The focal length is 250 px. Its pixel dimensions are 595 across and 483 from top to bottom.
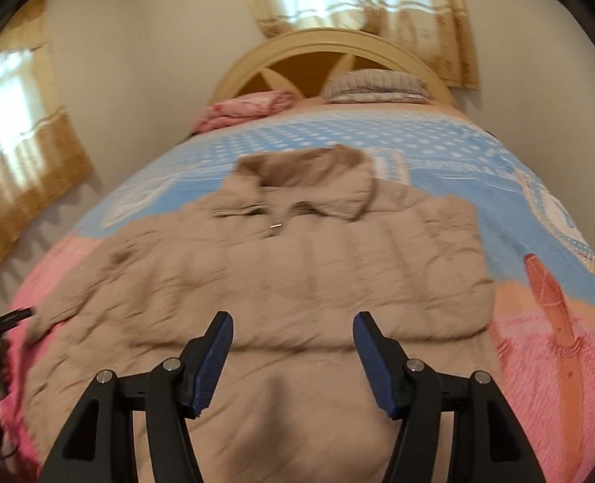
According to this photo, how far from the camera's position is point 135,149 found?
1.76m

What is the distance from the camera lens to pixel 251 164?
0.43 meters

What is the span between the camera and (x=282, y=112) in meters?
1.25

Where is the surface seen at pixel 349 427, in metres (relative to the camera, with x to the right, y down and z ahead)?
(0.035, 0.120, 0.123)

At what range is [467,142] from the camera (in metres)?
0.54

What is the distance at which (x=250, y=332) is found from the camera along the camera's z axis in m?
0.19

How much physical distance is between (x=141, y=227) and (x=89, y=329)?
0.24m

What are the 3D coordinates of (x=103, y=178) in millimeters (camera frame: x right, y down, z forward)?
(-1588, -543, 1507)

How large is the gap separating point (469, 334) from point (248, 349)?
0.19m

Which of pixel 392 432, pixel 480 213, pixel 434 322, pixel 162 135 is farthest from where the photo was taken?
pixel 162 135

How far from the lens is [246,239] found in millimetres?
319

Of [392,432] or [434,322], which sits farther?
[434,322]

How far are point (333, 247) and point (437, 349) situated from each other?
151 mm

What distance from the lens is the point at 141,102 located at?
1.70m

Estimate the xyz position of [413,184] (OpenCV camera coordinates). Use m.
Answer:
(0.202, -0.101, 0.387)

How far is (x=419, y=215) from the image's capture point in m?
0.26

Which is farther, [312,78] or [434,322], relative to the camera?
[312,78]

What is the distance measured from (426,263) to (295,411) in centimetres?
17.4

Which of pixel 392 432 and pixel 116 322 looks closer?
pixel 392 432

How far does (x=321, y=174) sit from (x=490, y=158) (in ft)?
1.48

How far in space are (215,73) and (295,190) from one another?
1.92 metres

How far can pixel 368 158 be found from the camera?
0.37 m

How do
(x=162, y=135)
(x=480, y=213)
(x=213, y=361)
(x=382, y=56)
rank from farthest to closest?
(x=162, y=135) > (x=382, y=56) > (x=480, y=213) > (x=213, y=361)
